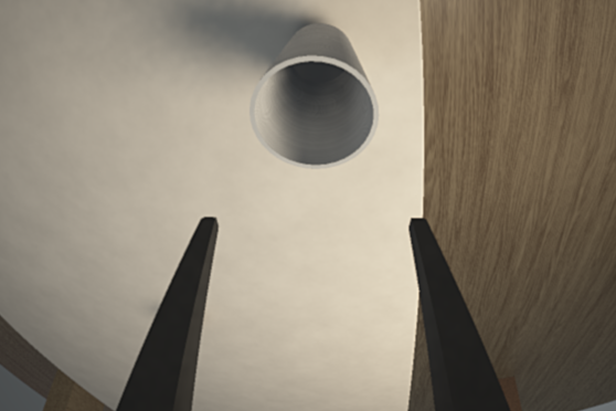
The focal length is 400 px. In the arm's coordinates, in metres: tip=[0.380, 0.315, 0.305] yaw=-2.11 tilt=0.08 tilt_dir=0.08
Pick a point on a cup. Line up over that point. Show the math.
Cup: at (315, 101)
Spot straight below the gripper: (327, 30)
Gap right in the image ~ -0.008 m
Gap up in the image ~ -0.049 m
Image right, in the arm's axes = (cos(yaw), sin(yaw)) = (cos(-2.11), sin(-2.11)) = (-0.513, -0.858)
Image up, in the arm's axes = (-sin(yaw), cos(yaw)) = (0.858, -0.513)
Move = gap right * image right + gap up * image up = -0.008 * (-0.513, -0.858) + (-0.049) * (0.858, -0.513) = (-0.038, 0.032) m
New position = tip + move = (0.380, 0.315) + (-0.038, 0.032) = (0.342, 0.347) m
Length of the move = sqrt((-0.038)**2 + 0.032**2) = 0.050 m
Lined up before the move (within 0.02 m)? 0.050 >= 0.02, so no
